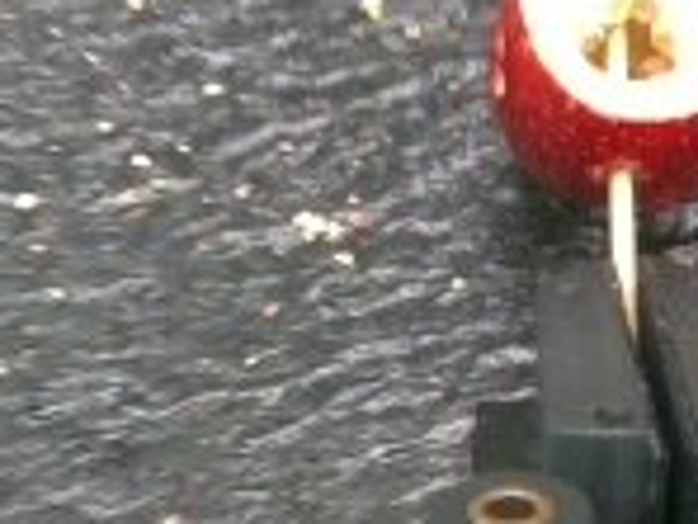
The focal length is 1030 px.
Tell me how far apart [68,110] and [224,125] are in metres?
0.021

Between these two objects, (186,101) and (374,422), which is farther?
(186,101)

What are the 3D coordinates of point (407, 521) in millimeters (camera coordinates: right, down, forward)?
(7, 31, 121)

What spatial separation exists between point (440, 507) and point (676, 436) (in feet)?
0.067

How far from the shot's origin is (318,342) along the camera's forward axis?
0.135 m

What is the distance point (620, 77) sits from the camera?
9.1 cm

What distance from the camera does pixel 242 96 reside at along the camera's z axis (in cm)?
15.3

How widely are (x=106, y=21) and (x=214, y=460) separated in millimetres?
69

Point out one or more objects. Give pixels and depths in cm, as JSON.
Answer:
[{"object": "black plate", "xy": [110, 309], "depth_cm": 13.7}, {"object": "skewer", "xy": [620, 224], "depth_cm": 9.8}]

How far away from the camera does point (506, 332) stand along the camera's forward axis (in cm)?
13.3

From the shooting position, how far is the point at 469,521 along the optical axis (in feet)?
0.229

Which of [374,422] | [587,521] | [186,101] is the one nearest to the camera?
[587,521]

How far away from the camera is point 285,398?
0.430 ft

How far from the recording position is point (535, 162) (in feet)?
0.337

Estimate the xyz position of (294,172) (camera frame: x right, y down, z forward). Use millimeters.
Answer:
(-7, -12, 147)

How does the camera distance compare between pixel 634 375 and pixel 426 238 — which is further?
pixel 426 238

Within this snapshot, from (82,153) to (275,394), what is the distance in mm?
44

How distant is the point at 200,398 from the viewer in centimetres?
13.1
